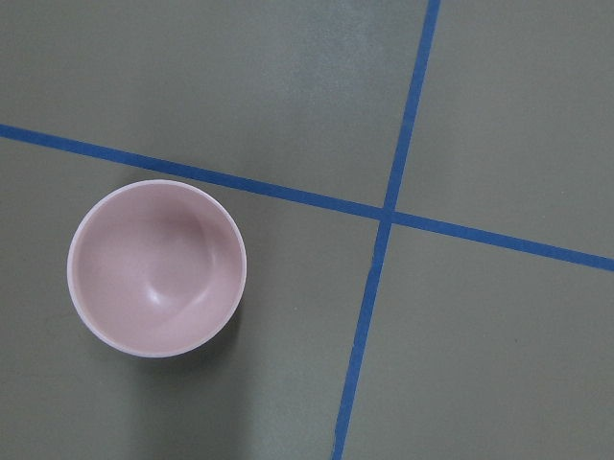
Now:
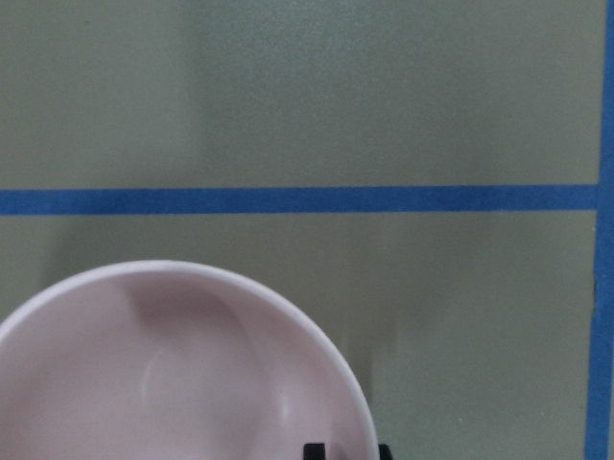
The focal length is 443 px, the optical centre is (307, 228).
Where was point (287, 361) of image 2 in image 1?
[218, 256]
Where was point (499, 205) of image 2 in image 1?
[334, 207]
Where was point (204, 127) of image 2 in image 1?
[207, 140]
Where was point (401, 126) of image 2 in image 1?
[297, 161]
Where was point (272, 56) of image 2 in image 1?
[246, 116]
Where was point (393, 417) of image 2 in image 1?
[264, 300]
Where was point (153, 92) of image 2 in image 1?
[188, 119]
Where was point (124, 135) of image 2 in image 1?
[169, 135]
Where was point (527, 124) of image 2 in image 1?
[354, 173]
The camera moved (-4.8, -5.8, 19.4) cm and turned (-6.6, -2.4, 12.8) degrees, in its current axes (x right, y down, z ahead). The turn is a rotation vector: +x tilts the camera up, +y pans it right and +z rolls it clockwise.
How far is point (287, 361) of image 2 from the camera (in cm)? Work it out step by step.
In image 1: (218, 256)
Lens distortion: small
Without the rotation = (218, 256) rotated by (6.6, 2.4, -12.8) degrees = (240, 222)
Parallax in y = 222 - 361 = -139 px
Pixels from centre = 222 - 228 = -6 px
Depth = (focal length × move down - pixels from centre × move ahead) / parallax = (443 × (-5.8) - (-6) × 19.4) / (-139) = (-2569.4 - (-116.4)) / (-139) = -2453 / (-139) = 17.6 cm
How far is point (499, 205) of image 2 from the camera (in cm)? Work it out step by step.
In image 1: (334, 207)
Lens distortion: small
Without the rotation = (334, 207) rotated by (6.6, 2.4, -12.8) degrees = (342, 148)
Parallax in x = 342 - 499 = -157 px
Pixels from centre = 342 - 307 = 35 px
Depth = (focal length × move right - pixels from centre × move ahead) / parallax = (443 × (-4.8) - 35 × 19.4) / (-157) = (-2126.4 - 679) / (-157) = -2805.4 / (-157) = 17.9 cm
